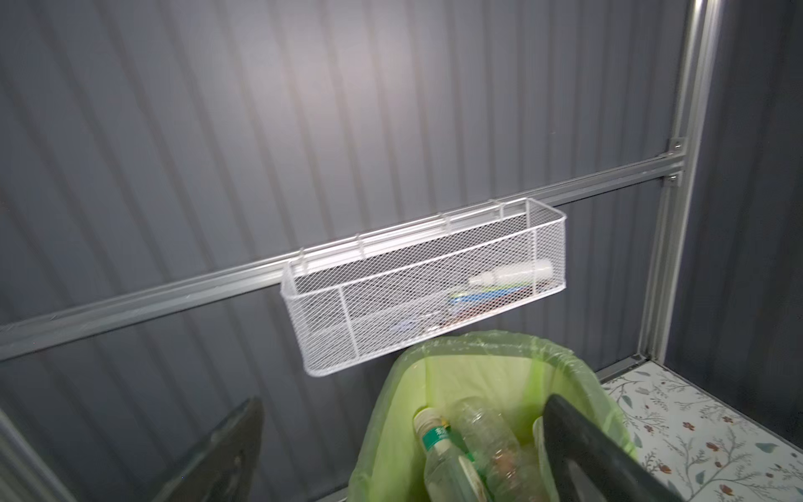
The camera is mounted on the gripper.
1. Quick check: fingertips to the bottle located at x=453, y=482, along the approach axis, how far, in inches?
about 5.2 in
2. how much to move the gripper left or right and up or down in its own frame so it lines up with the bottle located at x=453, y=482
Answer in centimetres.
6.6 cm right / 31.0 cm down
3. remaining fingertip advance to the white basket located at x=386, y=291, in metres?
about 0.228 m
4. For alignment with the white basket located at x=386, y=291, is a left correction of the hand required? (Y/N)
Y
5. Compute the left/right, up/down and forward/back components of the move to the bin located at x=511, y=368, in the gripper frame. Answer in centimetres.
16.2 cm right / 23.8 cm down / 23.1 cm forward
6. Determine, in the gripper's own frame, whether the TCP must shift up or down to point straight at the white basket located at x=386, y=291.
down
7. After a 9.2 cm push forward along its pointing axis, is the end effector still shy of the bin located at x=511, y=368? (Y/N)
Y
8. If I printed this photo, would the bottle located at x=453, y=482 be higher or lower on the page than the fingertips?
lower
